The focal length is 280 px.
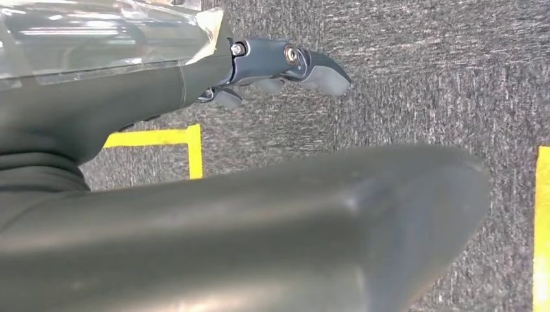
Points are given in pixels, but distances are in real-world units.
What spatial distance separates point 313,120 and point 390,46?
0.170 m

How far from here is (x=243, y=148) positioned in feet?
1.700

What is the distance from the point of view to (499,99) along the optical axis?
0.404 m

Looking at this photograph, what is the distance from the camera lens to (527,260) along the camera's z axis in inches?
15.50

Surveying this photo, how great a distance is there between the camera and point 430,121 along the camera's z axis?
1.414 ft

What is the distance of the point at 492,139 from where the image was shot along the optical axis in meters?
0.406

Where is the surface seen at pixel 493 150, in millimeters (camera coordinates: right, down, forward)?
(320, -12, 406)

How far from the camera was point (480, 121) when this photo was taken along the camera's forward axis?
16.17 inches

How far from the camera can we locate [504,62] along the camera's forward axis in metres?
0.402

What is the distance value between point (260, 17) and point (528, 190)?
0.506 m

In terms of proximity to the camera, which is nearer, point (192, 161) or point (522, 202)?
point (522, 202)

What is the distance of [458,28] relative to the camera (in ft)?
1.377

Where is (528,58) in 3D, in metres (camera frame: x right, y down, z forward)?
(0.360, -0.143, 0.395)

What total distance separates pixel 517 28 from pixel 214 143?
20.15 inches

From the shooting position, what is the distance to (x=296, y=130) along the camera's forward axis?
49.1 cm

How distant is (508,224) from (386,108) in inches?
9.52

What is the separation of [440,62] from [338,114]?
6.76 inches

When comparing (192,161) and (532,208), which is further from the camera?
(192,161)

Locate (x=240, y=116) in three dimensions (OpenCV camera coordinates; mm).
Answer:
(-66, -78, 521)

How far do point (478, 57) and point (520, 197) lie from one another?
21.2 centimetres
